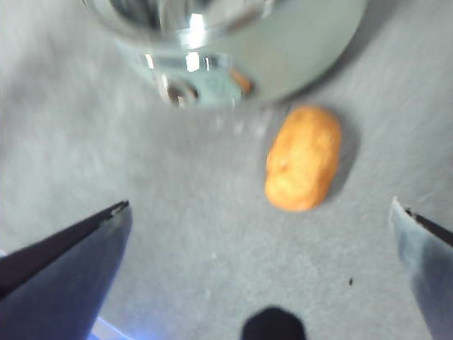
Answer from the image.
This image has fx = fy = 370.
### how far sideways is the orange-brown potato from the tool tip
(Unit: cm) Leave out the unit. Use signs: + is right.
2.5

